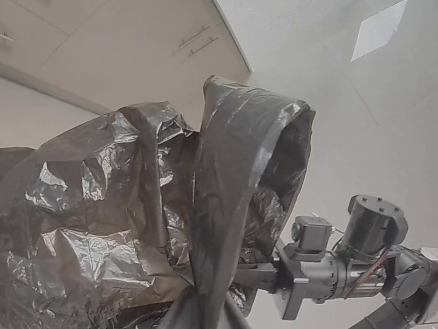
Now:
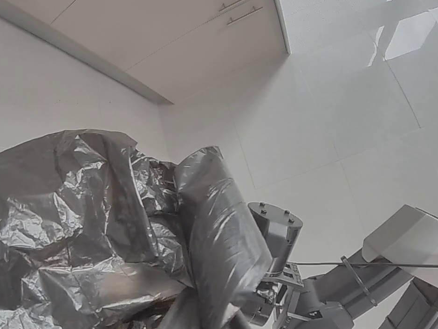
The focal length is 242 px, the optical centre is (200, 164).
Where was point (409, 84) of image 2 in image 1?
[364, 86]
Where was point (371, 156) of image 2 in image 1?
[333, 157]
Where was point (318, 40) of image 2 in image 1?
[276, 56]
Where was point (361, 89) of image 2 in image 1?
[319, 97]
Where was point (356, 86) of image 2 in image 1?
[314, 95]
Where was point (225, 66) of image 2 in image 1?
[194, 90]
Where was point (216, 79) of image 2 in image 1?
[188, 102]
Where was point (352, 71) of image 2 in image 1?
[309, 81]
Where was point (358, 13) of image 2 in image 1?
[311, 26]
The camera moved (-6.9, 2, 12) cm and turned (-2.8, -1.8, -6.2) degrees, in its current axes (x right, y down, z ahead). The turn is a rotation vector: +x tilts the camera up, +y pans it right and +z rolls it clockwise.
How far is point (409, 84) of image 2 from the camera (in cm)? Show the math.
Match in image 1: (364, 86)
Lens distortion: too large to triangulate
Depth by eye ≈ 83.0 cm
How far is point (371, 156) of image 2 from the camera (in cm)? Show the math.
Match in image 1: (333, 157)
Lens distortion: too large to triangulate
Depth by eye ≈ 88.2 cm
